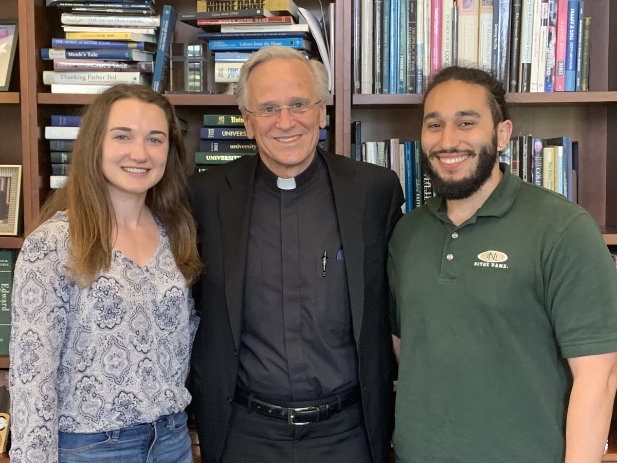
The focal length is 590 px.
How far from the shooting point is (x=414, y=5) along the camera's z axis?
2.00 m

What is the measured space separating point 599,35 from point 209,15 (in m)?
1.47

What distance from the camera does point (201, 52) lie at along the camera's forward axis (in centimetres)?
212

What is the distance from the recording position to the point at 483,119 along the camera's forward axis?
1.55 metres

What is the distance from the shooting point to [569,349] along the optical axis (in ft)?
4.43

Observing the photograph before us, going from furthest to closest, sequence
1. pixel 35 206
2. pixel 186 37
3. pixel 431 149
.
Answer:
pixel 186 37 > pixel 35 206 > pixel 431 149

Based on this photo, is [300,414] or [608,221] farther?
[608,221]

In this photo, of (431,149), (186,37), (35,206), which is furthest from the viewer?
(186,37)

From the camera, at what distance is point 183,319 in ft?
5.23

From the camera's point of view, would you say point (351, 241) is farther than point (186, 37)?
No

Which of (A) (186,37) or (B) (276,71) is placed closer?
(B) (276,71)

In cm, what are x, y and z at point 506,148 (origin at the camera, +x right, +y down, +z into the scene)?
(68, -29, 204)

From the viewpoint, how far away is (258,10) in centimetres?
198

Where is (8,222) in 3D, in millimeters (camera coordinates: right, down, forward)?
(-1040, -31, 2057)

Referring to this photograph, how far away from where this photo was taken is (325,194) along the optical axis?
1.87 metres

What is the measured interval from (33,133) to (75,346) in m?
0.93

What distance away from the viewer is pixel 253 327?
1733 mm

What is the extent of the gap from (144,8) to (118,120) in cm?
69

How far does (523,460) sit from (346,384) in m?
0.52

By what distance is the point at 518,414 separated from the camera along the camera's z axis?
56.1 inches

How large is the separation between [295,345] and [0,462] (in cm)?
111

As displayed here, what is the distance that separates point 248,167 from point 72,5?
0.85 meters

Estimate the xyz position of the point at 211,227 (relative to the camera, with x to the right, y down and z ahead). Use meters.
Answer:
(-0.30, -0.01, 1.82)
